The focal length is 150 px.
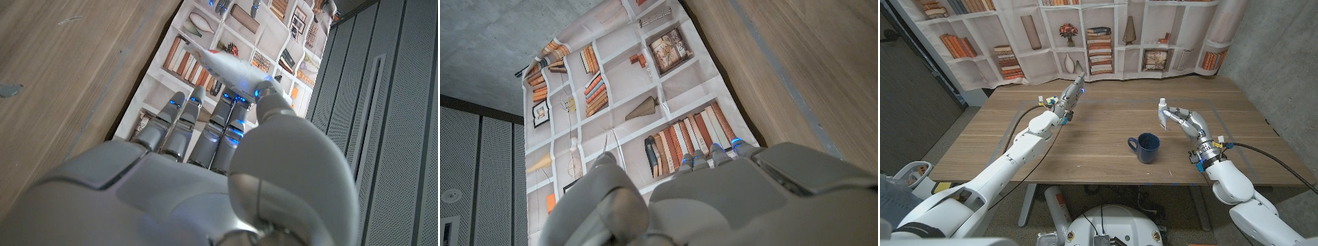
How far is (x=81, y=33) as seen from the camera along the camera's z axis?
0.226 metres

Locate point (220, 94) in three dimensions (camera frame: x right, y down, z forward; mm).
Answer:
(18, -139, 709)

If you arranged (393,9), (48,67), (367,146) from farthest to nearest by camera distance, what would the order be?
(393,9) > (367,146) > (48,67)

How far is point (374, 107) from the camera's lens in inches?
47.50

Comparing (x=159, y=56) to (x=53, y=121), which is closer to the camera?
(x=53, y=121)

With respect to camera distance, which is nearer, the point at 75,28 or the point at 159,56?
the point at 75,28

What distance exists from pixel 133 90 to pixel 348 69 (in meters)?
1.982

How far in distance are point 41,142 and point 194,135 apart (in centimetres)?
46.6

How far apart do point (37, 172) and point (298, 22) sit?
123.3 cm

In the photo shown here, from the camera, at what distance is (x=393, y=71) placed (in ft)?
3.944

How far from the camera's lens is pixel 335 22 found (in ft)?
6.472

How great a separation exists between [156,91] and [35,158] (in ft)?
1.320

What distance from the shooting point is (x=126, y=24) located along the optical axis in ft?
1.087

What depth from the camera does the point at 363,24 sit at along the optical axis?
1.630 m

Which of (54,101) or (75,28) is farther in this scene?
(54,101)

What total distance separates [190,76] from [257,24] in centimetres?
46.2

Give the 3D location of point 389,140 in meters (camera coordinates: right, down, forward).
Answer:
(1.198, 0.089, 1.051)

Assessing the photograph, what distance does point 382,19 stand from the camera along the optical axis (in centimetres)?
147.3

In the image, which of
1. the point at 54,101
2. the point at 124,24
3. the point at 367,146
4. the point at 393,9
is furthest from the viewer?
the point at 393,9

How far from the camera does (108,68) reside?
0.345 metres

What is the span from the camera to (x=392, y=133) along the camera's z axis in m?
1.049

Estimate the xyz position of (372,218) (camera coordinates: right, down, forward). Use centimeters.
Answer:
(98.9, 53.9, 96.3)

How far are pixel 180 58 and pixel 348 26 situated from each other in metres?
2.237
